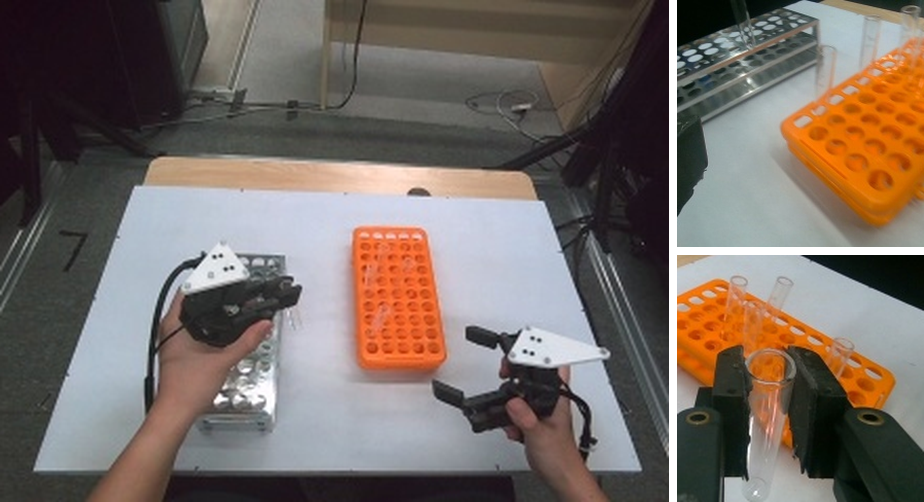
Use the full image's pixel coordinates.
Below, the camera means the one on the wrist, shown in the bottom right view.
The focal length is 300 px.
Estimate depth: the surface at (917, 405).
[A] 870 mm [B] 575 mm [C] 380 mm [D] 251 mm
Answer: [C]
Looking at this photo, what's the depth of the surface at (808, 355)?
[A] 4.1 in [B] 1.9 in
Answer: [A]
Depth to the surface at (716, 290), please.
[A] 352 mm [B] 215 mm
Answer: [A]
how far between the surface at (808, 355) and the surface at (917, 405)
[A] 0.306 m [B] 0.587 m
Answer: [A]
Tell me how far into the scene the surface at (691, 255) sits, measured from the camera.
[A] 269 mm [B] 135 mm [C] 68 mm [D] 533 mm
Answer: [D]
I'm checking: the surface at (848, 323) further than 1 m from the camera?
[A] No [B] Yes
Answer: [A]
